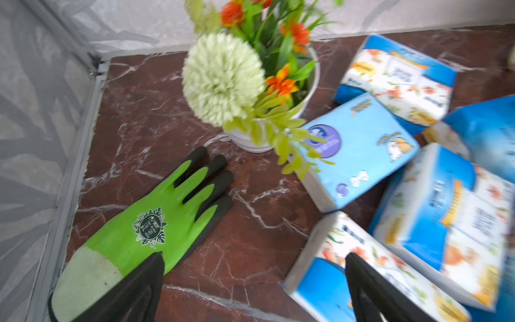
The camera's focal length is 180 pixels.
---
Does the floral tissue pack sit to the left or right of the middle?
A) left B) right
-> B
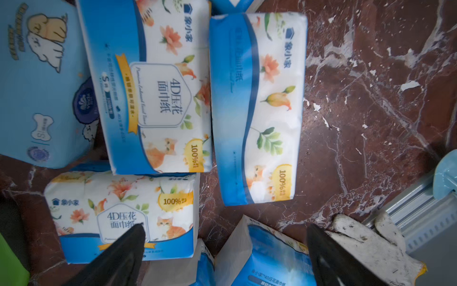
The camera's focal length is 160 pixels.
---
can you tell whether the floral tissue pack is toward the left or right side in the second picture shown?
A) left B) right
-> A
